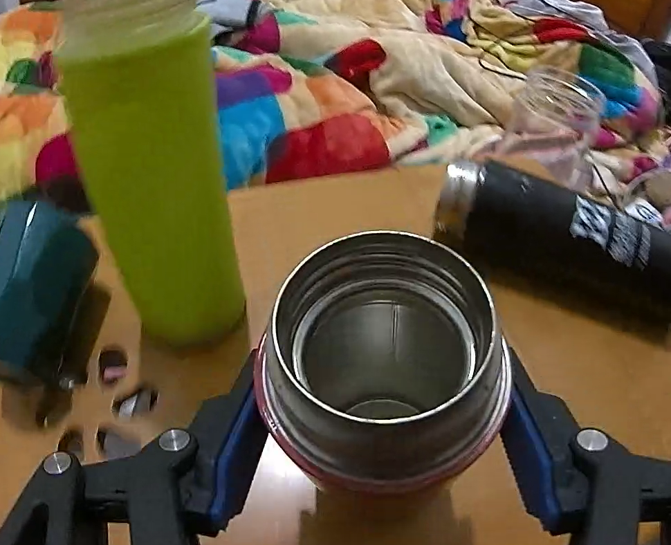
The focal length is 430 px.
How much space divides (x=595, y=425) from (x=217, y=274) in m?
0.22

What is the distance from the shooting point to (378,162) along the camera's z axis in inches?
20.80

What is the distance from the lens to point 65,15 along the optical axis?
0.10 m

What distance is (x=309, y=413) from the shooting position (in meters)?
0.08

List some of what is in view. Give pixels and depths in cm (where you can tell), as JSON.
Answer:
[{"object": "glass jar", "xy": [558, 121]}, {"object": "black flask", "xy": [575, 238], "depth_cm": 23.2}, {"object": "table", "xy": [593, 356], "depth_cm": 23.4}, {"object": "red cup", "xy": [385, 356], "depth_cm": 12.8}, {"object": "green bottle", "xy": [153, 190], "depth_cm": 15.0}]

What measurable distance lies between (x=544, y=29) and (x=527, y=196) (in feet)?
2.15

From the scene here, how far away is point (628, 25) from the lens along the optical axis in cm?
95.8

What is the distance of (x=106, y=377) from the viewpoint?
209 mm

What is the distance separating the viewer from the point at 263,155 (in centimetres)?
48.0

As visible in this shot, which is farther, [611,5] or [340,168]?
[611,5]

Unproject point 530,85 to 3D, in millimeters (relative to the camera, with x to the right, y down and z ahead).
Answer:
(138, -134, 261)

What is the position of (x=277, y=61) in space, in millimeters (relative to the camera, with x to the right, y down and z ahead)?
(-89, -298, 551)

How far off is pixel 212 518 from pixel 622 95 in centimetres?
87.0

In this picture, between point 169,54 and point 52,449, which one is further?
point 52,449

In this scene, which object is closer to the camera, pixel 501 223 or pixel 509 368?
pixel 509 368

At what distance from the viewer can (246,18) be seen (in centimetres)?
64.3

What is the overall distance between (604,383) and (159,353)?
26.7 cm

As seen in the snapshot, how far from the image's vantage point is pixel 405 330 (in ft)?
0.39
